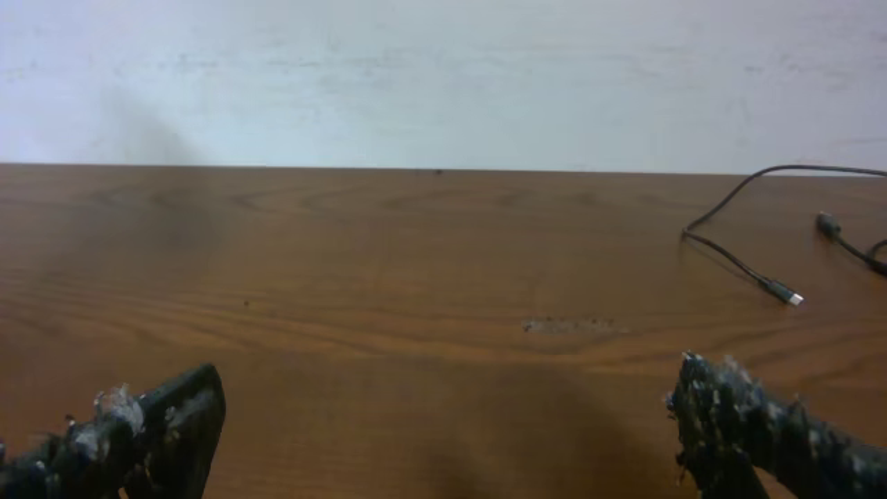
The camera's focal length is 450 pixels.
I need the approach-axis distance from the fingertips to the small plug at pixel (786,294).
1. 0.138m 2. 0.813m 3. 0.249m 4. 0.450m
3
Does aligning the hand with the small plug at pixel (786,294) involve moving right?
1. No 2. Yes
2
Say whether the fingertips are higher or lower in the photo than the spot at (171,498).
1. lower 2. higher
2
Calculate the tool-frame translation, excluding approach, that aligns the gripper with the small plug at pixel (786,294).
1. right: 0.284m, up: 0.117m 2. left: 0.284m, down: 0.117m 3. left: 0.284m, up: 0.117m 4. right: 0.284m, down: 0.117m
4
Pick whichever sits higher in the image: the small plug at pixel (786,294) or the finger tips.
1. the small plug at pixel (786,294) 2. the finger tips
1
